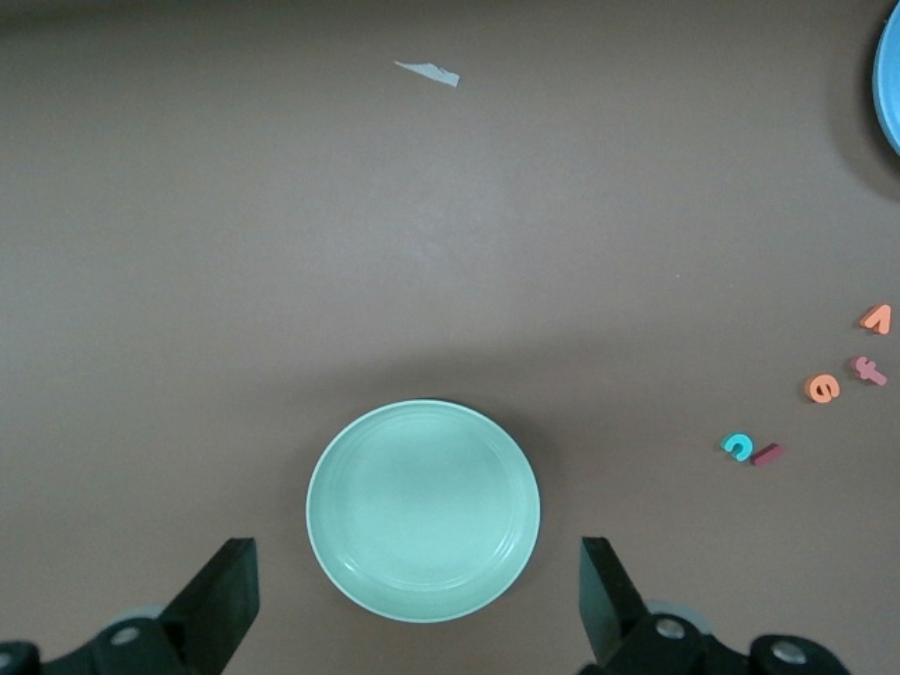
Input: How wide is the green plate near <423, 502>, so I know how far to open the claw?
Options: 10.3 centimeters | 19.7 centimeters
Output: 19.7 centimeters
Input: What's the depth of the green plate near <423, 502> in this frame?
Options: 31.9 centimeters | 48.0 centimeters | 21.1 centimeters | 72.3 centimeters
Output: 48.0 centimeters
